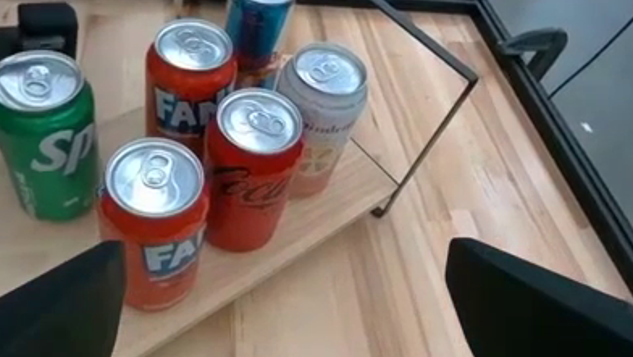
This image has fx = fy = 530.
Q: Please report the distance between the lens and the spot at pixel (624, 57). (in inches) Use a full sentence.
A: From the lens, the spot at pixel (624, 57) is about 98.3in away.
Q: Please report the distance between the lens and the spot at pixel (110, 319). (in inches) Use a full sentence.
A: From the lens, the spot at pixel (110, 319) is about 3.6in away.
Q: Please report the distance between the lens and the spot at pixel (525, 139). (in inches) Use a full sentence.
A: From the lens, the spot at pixel (525, 139) is about 25.5in away.
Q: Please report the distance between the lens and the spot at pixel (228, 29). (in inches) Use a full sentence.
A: From the lens, the spot at pixel (228, 29) is about 16.3in away.
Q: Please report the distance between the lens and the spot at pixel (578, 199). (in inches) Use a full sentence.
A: From the lens, the spot at pixel (578, 199) is about 23.9in away.
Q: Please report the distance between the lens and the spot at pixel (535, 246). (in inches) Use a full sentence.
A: From the lens, the spot at pixel (535, 246) is about 21.7in away.
